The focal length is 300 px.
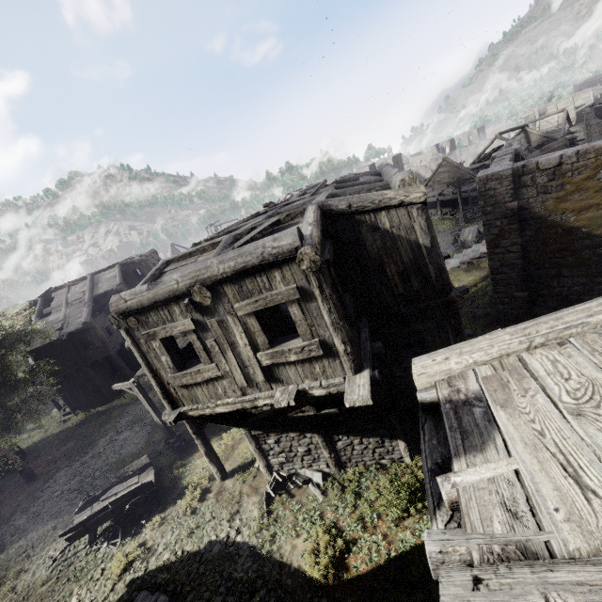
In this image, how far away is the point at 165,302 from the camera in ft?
20.1

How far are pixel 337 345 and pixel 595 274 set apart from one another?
537 inches

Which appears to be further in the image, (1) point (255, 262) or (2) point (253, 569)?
(2) point (253, 569)

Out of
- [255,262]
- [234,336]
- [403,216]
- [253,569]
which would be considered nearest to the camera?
[255,262]

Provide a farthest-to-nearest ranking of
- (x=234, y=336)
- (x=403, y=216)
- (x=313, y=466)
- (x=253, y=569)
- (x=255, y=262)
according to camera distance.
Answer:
(x=313, y=466) > (x=253, y=569) > (x=403, y=216) > (x=234, y=336) > (x=255, y=262)

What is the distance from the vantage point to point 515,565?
4.98 ft

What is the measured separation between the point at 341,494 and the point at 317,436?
175 centimetres

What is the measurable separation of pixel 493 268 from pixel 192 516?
16419 millimetres

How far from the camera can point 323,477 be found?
32.4ft

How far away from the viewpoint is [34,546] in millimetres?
12664

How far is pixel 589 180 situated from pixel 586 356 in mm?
13081

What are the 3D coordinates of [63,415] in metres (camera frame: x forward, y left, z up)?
(26.06, 20.56, -9.90)

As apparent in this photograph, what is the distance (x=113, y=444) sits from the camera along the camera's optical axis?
18188mm

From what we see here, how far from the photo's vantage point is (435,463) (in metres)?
2.73

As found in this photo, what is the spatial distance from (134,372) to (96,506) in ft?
63.1

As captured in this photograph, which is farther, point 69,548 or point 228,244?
point 69,548

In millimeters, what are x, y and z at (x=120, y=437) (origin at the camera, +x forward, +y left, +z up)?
(18578, 11118, -8447)

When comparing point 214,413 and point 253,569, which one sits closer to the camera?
point 214,413

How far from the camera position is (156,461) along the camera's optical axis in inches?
584

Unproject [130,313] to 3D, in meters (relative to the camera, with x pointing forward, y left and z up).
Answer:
(6.40, 3.63, -0.27)

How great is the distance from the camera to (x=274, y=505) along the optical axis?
9.78m

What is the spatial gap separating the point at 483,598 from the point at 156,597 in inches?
369

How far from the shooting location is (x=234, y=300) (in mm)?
5863
